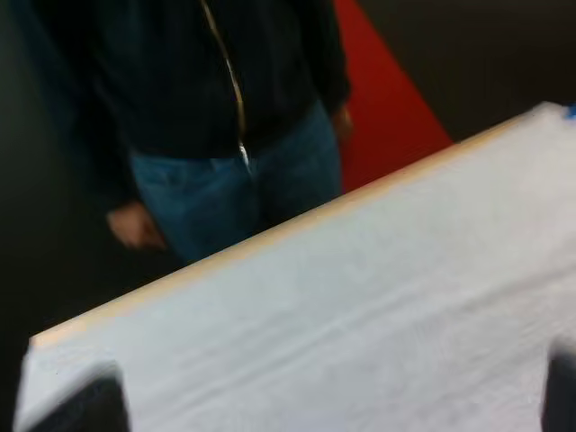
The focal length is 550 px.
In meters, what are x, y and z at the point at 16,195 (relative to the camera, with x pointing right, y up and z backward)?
(-0.651, 0.069, -1.272)

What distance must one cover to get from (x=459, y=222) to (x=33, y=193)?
1005 mm

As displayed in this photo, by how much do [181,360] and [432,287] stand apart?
0.30 metres

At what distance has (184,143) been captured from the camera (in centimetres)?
83.9

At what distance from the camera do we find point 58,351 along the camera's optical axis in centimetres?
73.5

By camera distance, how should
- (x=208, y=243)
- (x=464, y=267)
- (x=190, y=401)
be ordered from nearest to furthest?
(x=190, y=401) < (x=464, y=267) < (x=208, y=243)

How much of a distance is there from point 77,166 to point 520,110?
3.326 ft

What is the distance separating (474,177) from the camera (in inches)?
31.25

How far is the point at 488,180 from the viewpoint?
0.78m

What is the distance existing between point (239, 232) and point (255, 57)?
0.31 m

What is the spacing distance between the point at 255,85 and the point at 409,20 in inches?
19.81

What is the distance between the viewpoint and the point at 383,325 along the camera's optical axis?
598 millimetres

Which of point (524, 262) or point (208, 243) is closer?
point (524, 262)

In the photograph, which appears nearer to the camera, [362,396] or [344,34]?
[362,396]

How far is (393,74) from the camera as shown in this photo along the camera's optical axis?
1.18 m

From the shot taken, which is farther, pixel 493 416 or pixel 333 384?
pixel 333 384

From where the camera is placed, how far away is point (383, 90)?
3.895 ft

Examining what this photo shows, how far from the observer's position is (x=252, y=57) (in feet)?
2.57

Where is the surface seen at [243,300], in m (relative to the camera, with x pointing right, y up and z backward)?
(-0.072, -0.096, -0.708)

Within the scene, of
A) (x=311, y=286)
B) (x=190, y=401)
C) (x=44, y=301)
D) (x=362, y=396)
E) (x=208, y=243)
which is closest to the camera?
(x=362, y=396)

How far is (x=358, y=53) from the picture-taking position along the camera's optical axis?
113.5cm

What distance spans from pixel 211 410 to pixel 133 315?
0.784ft

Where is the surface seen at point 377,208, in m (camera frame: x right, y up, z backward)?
(0.114, 0.025, -0.802)
